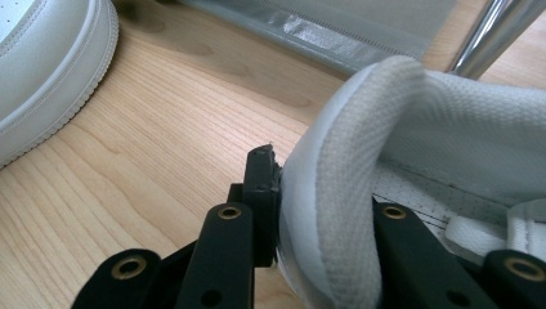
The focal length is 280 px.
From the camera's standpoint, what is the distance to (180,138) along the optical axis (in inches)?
7.06

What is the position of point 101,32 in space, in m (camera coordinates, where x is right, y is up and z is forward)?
(-0.118, 0.084, 0.192)

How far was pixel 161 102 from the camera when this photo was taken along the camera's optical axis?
0.192 meters

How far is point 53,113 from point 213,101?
0.107m

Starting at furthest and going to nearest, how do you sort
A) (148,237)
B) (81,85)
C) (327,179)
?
(81,85) → (148,237) → (327,179)

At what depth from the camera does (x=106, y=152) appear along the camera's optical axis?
0.183 meters

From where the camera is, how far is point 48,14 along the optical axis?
0.547 ft

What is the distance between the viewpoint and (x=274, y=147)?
0.168 m

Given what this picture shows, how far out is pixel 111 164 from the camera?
0.179 m

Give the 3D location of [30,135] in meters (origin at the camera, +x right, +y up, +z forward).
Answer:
(-0.160, 0.012, 0.184)

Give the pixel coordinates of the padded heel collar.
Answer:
[341,213]

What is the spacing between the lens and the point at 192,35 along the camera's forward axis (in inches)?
8.32

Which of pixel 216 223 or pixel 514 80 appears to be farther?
pixel 514 80

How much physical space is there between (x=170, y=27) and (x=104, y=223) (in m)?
0.151

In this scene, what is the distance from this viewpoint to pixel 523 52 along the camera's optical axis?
0.166 meters

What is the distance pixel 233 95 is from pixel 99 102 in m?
0.100

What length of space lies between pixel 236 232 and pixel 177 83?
0.517 ft

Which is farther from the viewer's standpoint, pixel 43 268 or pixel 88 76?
pixel 88 76
